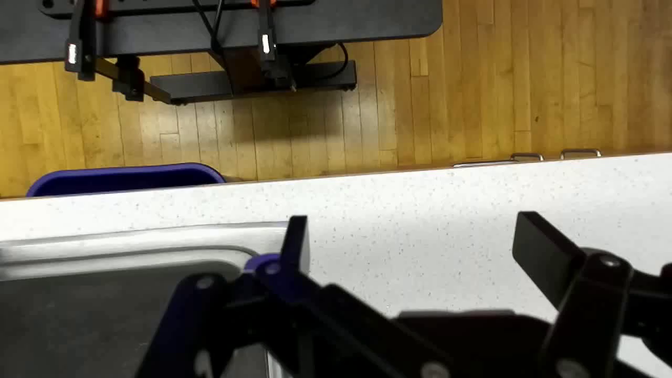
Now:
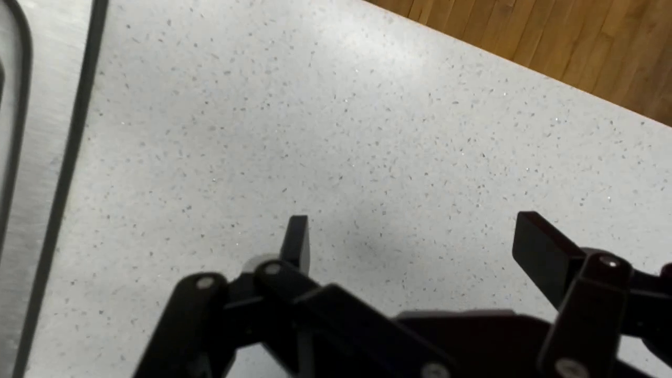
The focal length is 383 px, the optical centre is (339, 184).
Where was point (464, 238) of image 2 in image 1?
hidden
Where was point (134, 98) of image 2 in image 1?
[330, 277]
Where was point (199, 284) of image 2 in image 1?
on the gripper
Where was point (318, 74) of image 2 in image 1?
[423, 221]
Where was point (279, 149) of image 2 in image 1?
[417, 272]
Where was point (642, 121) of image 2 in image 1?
[636, 159]
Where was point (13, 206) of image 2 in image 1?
hidden
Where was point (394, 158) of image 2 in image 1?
[486, 249]
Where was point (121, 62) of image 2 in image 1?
[317, 262]
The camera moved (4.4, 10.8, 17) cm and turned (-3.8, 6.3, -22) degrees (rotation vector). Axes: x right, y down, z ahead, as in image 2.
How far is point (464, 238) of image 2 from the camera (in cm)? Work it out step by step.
Same point in image 1: hidden, so can't triangulate
Estimated depth: about 29.2 cm
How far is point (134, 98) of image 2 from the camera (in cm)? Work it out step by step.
Same point in image 1: (330, 277)
Lens distortion: small
With the camera's turn undone = (330, 277) rotated by (3.8, -6.3, 22) degrees = (259, 234)
Parallax in y = 234 - 98 = 136 px
Pixels from centre = 234 - 184 = 50 px
Depth = (focal length * move down - pixels from centre * move ahead) / parallax = (383 * 10.8 - 50 * 17) / 136 = (4136.4 - 850) / 136 = 3286.4 / 136 = 24.2 cm
